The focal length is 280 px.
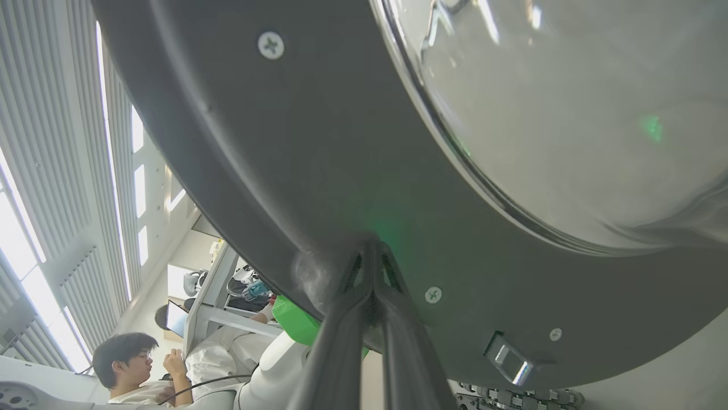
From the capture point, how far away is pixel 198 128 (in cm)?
10.1

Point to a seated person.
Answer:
(131, 364)

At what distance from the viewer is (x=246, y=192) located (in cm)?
10.8
